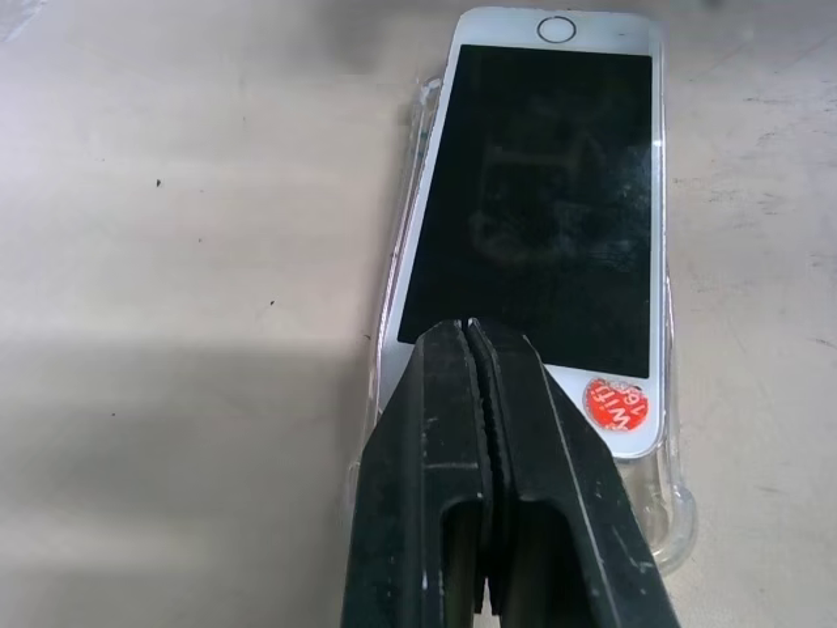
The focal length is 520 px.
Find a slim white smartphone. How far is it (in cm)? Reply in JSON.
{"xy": [536, 228], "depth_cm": 11.3}
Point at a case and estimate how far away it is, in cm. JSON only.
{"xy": [661, 497], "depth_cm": 9.2}
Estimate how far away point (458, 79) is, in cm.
13.1
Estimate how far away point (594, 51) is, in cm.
13.2
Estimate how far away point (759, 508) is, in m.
0.092
